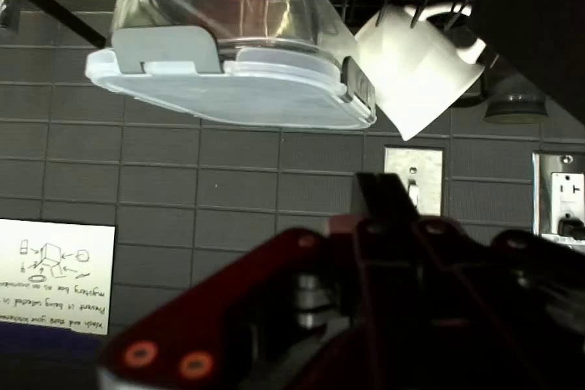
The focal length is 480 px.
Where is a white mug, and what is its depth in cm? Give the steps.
Location: (421, 71)
Edge pixels: (383, 16), (453, 102)
Apparent span = √((453 - 383)² + (102 - 16)²) = 111 px
Real span ≈ 9.1 cm
Depth = focal length × real span / apparent span = 480 × 9.1 / 111 = 39.4 cm
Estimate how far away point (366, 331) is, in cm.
8.3
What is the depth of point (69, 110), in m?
0.594
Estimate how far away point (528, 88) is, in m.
0.434
